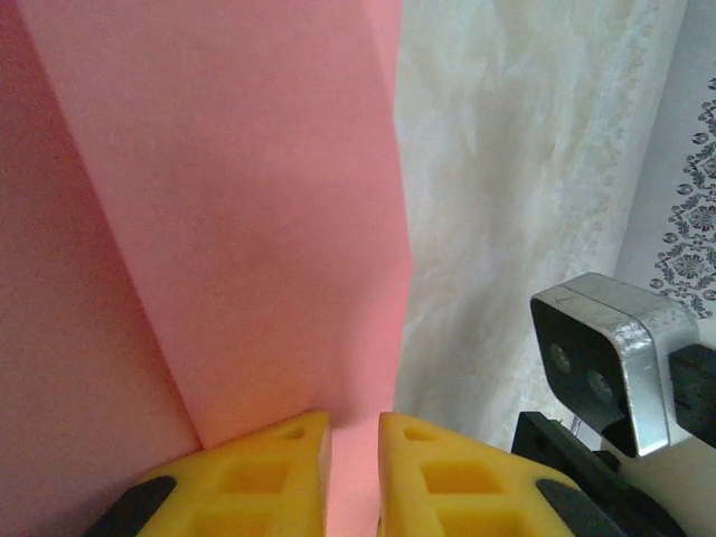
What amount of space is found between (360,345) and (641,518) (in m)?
0.103

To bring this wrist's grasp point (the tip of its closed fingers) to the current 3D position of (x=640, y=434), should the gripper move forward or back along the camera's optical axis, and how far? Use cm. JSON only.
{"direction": "forward", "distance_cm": 2.2}

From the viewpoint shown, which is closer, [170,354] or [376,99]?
[170,354]

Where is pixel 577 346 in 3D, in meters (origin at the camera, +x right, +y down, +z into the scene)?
(0.068, 0.022, 0.130)

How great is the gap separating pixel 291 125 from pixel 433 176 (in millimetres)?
54

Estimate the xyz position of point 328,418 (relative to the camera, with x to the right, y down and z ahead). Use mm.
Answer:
(-4, 29, 87)

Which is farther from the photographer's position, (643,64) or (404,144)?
(643,64)

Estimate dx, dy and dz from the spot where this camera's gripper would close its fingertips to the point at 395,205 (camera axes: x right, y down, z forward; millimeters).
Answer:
(9, -49, 4)

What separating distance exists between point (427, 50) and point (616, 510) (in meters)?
0.137

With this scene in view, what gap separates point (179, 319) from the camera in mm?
62

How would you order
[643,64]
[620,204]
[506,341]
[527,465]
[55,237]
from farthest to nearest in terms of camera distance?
1. [620,204]
2. [643,64]
3. [506,341]
4. [527,465]
5. [55,237]

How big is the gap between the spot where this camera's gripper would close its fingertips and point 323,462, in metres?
0.014

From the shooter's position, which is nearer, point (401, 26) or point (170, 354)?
point (170, 354)

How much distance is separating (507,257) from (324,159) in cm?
12.6

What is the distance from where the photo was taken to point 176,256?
0.059 metres

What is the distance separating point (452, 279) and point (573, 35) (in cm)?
12.0

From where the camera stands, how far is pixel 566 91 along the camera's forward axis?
189mm

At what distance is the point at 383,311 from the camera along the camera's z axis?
10.5 centimetres

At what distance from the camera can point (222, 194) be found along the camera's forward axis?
6.2 centimetres

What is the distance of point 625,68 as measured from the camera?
0.279 meters

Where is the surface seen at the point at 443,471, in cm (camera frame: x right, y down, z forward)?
(1.5, 3.2, 7.1)

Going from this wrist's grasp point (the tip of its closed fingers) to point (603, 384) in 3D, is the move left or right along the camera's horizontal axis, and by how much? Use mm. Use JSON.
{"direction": "right", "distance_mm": 71}

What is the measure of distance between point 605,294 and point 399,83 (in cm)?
8.7

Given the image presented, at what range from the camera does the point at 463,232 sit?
5.43 inches

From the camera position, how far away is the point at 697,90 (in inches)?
19.51

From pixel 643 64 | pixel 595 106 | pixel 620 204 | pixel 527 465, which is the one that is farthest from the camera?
pixel 620 204

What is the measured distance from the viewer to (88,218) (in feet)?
0.162
